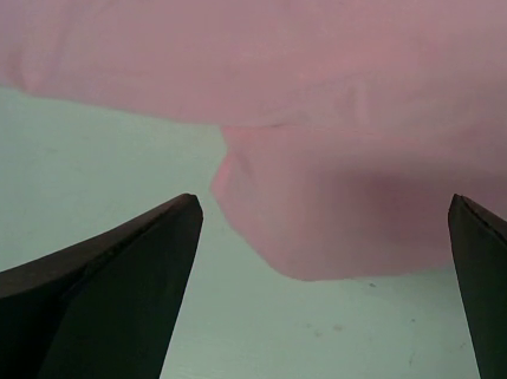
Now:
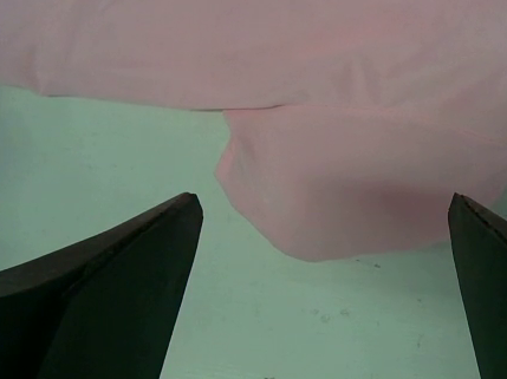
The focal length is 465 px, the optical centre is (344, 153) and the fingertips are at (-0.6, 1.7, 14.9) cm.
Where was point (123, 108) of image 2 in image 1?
[116, 115]
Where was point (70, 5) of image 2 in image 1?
[61, 6]
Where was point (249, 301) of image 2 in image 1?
[242, 313]
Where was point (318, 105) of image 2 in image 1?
[319, 127]
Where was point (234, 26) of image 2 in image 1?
[234, 39]
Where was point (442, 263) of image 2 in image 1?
[438, 286]
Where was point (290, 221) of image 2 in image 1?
[286, 239]
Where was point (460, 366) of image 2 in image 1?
out of view
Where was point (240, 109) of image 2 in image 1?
[238, 126]
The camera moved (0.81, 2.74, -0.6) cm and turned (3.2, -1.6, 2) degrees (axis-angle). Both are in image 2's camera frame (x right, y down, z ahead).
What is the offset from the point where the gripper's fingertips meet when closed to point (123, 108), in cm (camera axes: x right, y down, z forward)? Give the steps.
Same point in image 1: (116, 115)
Lens distortion: small
Corrected for the turn = (116, 115) rotated by (-3.2, 1.6, -2) degrees = (132, 149)
Parallax in y = 149 - 108 = 41 px
Pixels from centre = 149 - 153 = -4 px
Depth = (focal length * move down - pixels from centre * move ahead) / parallax = (465 * 2.74 - (-4) * (-0.6)) / 41 = (1274.1 - 2.4) / 41 = 1271.7 / 41 = 31.0 cm
Right of the camera ~ -14.9 cm
Down from the camera ~ -3.1 cm
From the fingertips = (right, down, depth) - fingertips = (-14.9, -3.1, 31.0) - (-0.6, 1.7, 14.9) = (-14.3, -4.8, 16.1) cm
Would closing now pinch that exact spot? no
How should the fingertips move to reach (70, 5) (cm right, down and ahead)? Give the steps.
Same point in image 1: (61, 6)
Lens distortion: small
Corrected for the turn = (61, 6) rotated by (-3.2, 1.6, -2) degrees = (78, 46)
Parallax in y = 46 - 5 = 41 px
Pixels from centre = 46 - 153 = -107 px
Depth = (focal length * move down - pixels from centre * move ahead) / parallax = (465 * 2.74 - (-107) * (-0.6)) / 41 = (1274.1 - 64.2) / 41 = 1209.9 / 41 = 29.5 cm
Right of the camera ~ -17.7 cm
Down from the camera ~ -9.6 cm
From the fingertips = (right, down, depth) - fingertips = (-17.7, -9.6, 29.5) - (-0.6, 1.7, 14.9) = (-17.1, -11.3, 14.6) cm
Would closing now pinch that exact spot? no
